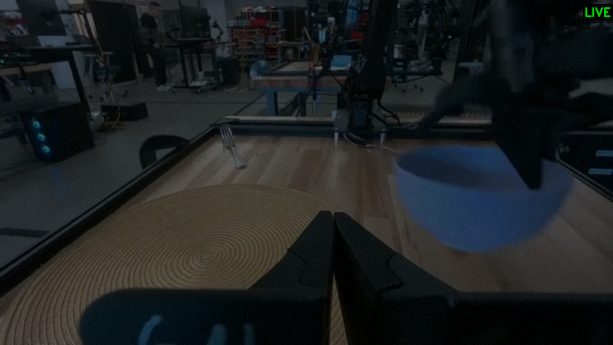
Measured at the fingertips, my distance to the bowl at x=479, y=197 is 194 mm.
